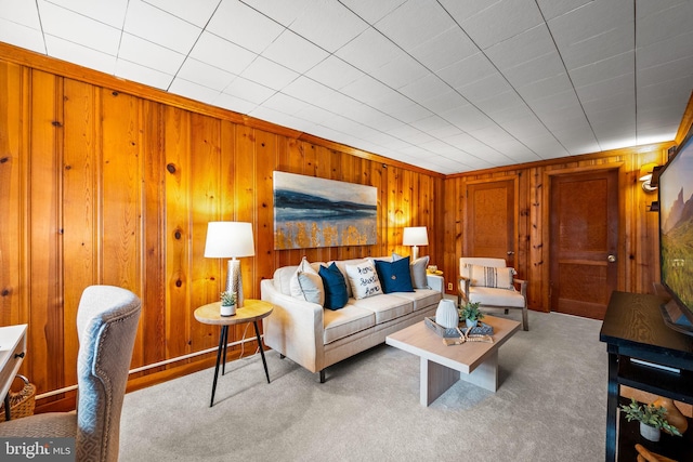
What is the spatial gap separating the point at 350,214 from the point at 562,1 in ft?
8.87

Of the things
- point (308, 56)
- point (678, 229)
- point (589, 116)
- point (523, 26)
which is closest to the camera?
point (678, 229)

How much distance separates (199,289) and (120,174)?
1.09 meters

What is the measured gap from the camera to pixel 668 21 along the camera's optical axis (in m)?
1.47

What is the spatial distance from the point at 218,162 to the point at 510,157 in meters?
3.93

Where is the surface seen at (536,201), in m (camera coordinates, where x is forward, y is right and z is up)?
(4.45, 2.97, 0.46)

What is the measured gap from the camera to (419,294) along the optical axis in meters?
3.29

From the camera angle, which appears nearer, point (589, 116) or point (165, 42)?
point (165, 42)

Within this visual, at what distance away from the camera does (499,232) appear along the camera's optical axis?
4.88 meters

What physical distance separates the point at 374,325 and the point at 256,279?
1.24 m

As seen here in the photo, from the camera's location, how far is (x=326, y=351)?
228 cm

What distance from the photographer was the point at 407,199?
475cm

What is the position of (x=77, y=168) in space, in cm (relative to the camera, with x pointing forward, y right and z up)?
(198, -187, 44)

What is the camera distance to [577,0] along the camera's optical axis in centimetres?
135

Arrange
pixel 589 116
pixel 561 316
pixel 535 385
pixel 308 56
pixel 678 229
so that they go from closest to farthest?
pixel 678 229
pixel 308 56
pixel 535 385
pixel 589 116
pixel 561 316

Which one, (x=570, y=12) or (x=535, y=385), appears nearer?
(x=570, y=12)

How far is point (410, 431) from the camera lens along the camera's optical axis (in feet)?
5.65

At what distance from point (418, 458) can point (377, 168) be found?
3440mm

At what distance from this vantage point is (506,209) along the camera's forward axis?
15.8 ft

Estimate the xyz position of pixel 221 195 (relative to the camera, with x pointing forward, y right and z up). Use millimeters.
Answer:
(2641, -1159, 331)

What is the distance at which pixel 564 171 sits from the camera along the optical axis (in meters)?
4.21

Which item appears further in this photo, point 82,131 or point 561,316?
point 561,316

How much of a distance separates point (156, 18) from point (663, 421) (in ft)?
10.0
